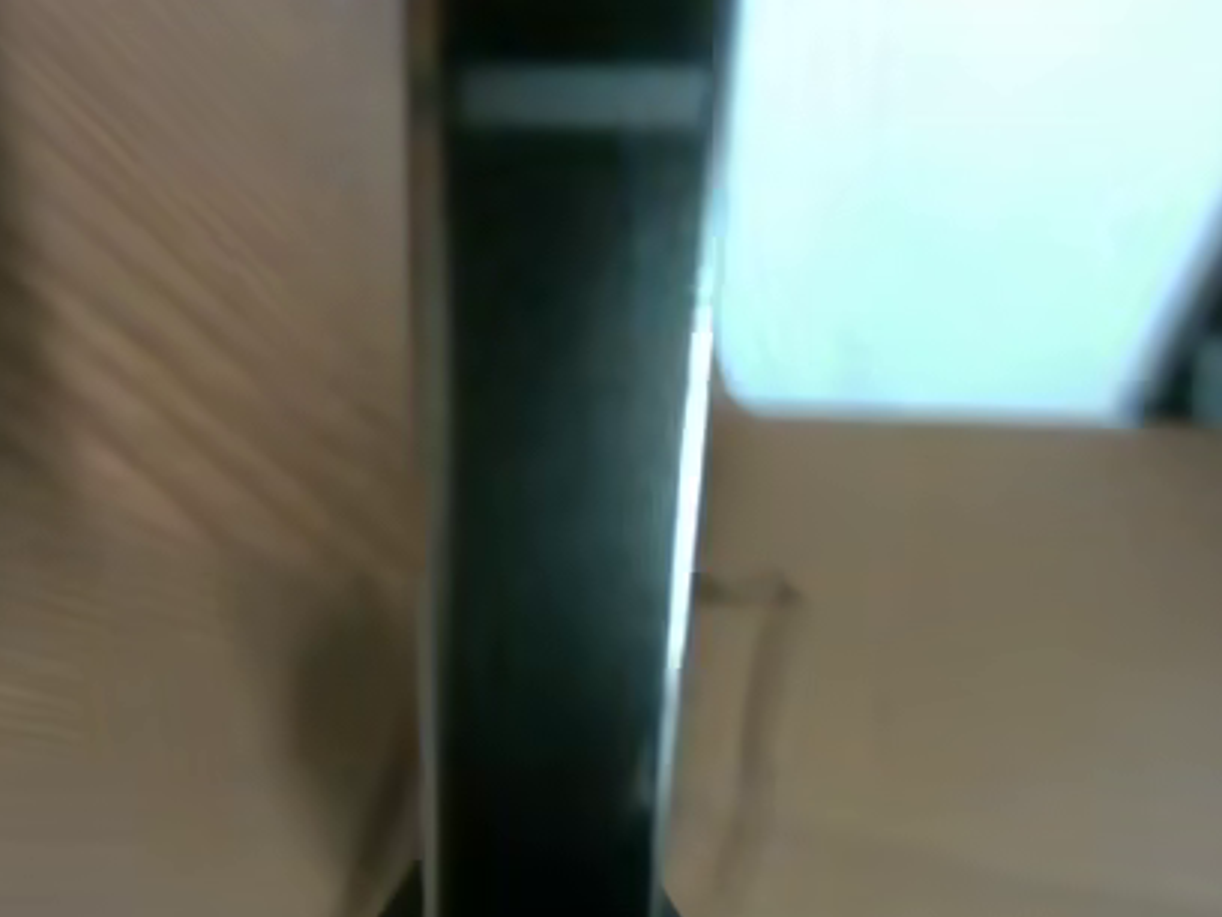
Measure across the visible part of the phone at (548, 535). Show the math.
True size ≈ 1.3 cm
Opposite edges: (440, 532), (692, 539)
Apparent size = √((692 - 440)² + (539 - 532)²) = 252 px
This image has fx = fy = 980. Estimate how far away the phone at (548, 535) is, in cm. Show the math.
Depth = focal length × true size / apparent size = 980 × 1.3 / 252 = 5.1 cm
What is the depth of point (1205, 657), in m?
0.844
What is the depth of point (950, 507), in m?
0.961
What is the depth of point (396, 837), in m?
0.438
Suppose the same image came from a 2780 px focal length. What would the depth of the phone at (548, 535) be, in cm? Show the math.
Depth = focal length × true size / apparent size = 2780 × 1.3 / 252 = 14.3 cm
